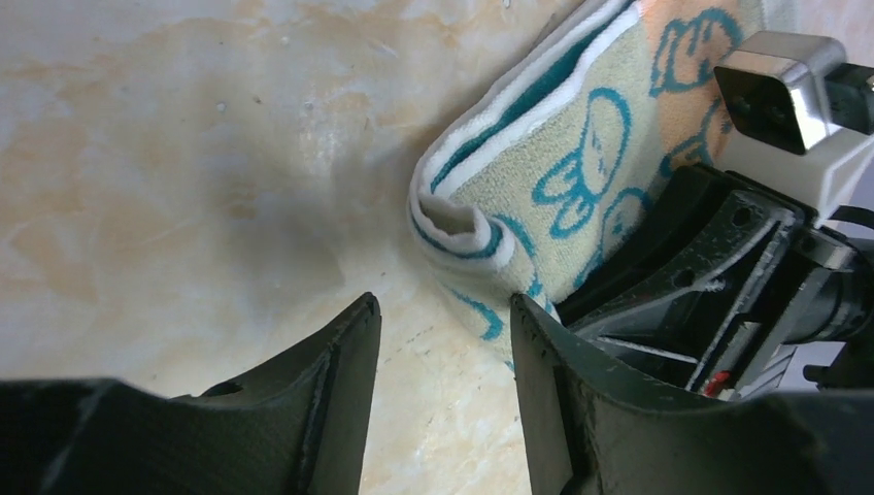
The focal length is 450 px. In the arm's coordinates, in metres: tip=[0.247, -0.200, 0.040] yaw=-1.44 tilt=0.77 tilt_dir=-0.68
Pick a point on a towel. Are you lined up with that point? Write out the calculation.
Towel: pixel (541, 175)
Where the gripper would land if lowered straight down: (400, 275)
Offset right in the image ≈ 0.052 m
Offset up in the image ≈ 0.036 m
Image right, in the arm's axes = (cos(yaw), sin(yaw)) = (cos(-1.44), sin(-1.44)) = (0.130, -0.991)
Image up, in the arm's axes = (-sin(yaw), cos(yaw)) = (0.991, 0.130)
Move = offset right · image right + offset up · image up = 0.052 · (0.130, -0.991) + 0.036 · (0.991, 0.130) = (0.042, -0.047) m
Goal = tip + move = (0.247, -0.200) + (0.042, -0.047) = (0.289, -0.247) m
Length of the move = √(0.042² + (-0.047)²) = 0.063 m
Lined up (within 0.02 m)? 0.063 ≥ 0.02, so no
